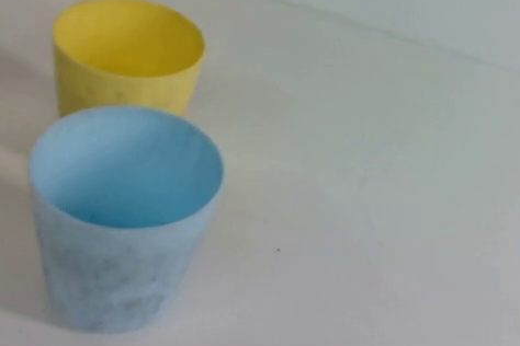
The blue cup at pixel <127, 176> length? Reply in plain English.
Answer: Physically, the blue cup at pixel <127, 176> is about 10.0 cm in length.
I want to know how far the blue cup at pixel <127, 176> is from the camera. Reply in plain English.
Answer: The blue cup at pixel <127, 176> is at a depth of 31.9 cm.
Say the depth of the yellow cup at pixel <130, 50>. Reply in plain English.
Answer: The range from the camera to the yellow cup at pixel <130, 50> is 38.5 cm.
